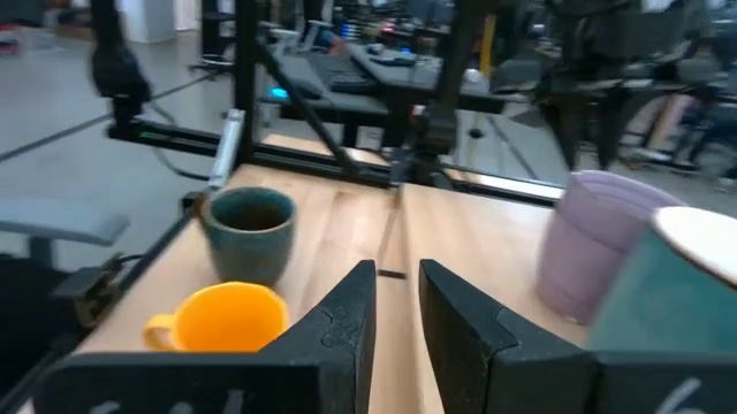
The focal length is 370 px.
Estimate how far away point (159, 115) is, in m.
0.817
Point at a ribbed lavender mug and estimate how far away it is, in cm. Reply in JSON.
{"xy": [607, 206], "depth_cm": 24.3}
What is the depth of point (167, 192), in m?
2.121
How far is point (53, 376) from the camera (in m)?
0.035
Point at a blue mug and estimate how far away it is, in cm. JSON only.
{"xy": [247, 216], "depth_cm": 45.8}
